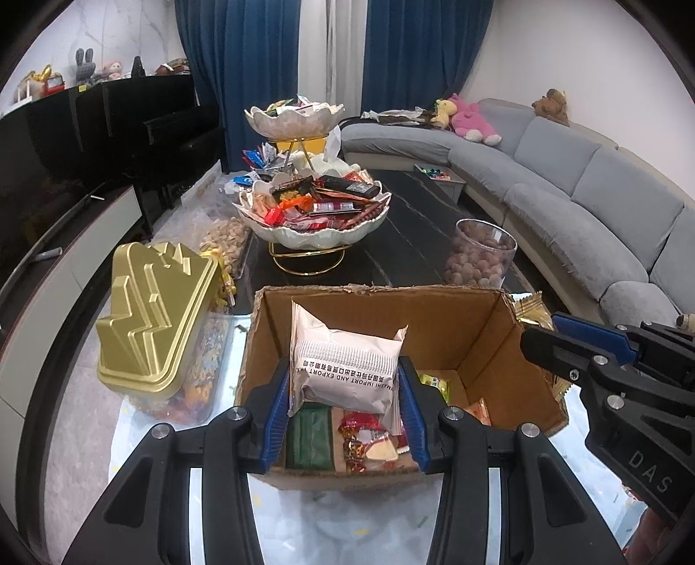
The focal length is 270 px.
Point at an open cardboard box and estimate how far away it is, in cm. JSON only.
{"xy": [387, 313], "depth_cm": 24.3}
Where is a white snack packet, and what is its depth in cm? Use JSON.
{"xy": [348, 370], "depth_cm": 9.9}
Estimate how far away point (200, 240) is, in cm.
40.0
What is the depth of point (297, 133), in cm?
40.8
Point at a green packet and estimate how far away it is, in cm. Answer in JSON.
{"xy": [309, 439], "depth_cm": 24.6}
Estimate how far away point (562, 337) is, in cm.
8.9
